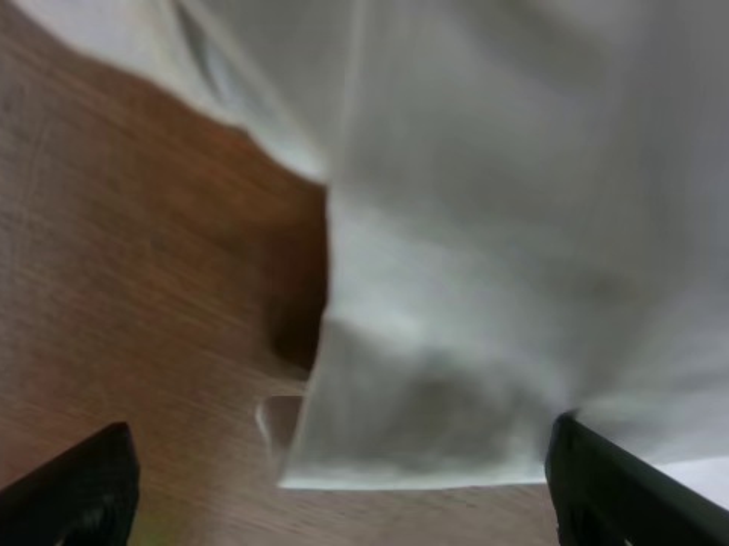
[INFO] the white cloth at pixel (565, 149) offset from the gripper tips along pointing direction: 2.3 centimeters
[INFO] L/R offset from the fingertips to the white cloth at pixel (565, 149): right: 4.2 centimeters
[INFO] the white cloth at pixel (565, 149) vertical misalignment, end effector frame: up: 5.3 centimeters
